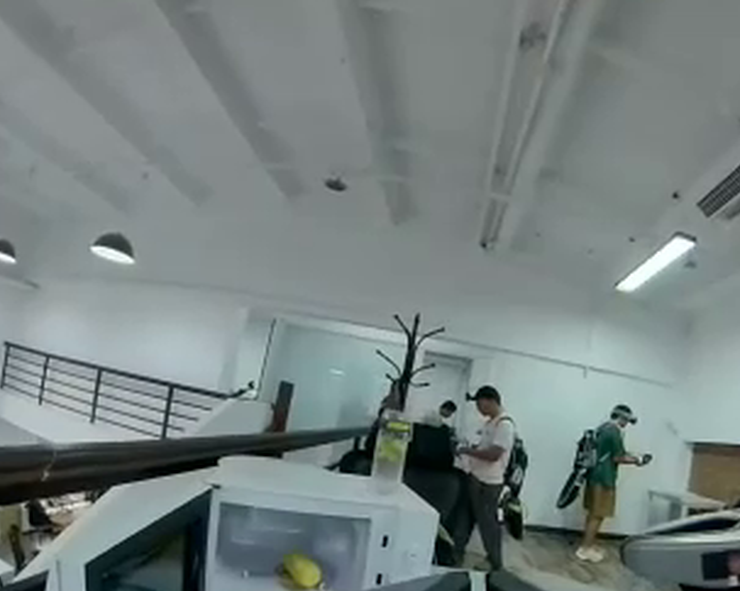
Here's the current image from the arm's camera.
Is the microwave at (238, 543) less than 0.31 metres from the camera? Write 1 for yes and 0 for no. 0
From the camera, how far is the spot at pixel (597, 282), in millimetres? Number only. 4231
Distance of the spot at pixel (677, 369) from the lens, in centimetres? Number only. 363.7
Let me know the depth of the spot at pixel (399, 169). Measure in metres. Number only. 4.042
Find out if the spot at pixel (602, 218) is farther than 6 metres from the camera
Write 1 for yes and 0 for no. 0
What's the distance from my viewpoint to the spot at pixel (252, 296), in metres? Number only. 5.129
